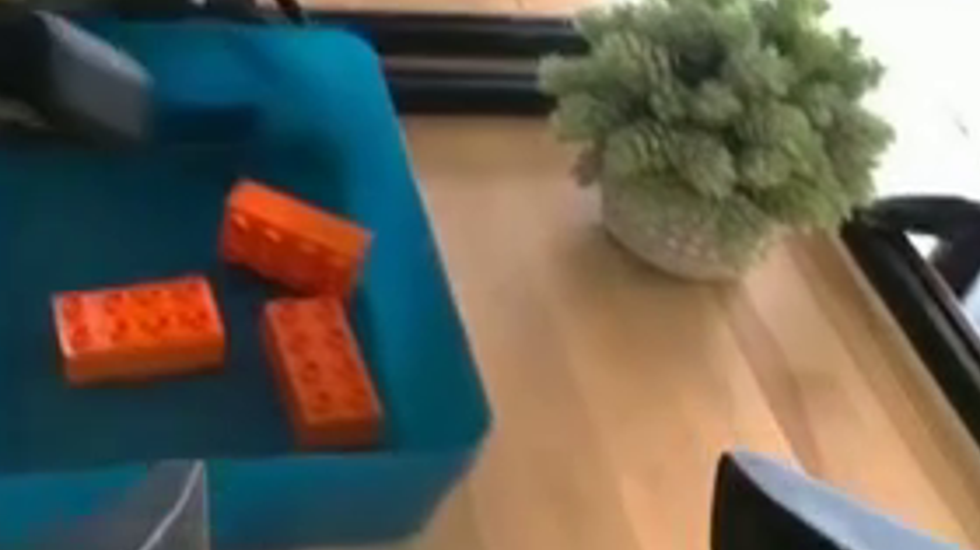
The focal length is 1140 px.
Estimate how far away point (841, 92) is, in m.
0.489
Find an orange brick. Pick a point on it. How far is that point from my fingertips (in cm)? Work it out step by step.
Where the fingertips would meet: at (478, 502), depth ≈ 10.9 cm
Orange brick: at (138, 334), depth ≈ 45.6 cm
Forward = object depth - fingertip depth = 45.6 - 10.9 = 34.7 cm
Right of the fingertips ≈ -10.2 cm
Down from the fingertips ≈ -0.8 cm
Distance = sqrt(forward^2 + right^2 + down^2) = sqrt(34.7^2 + (-10.2)^2 + (-0.8)^2) = 36.2 cm
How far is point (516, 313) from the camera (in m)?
0.533
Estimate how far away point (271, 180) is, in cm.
56.8
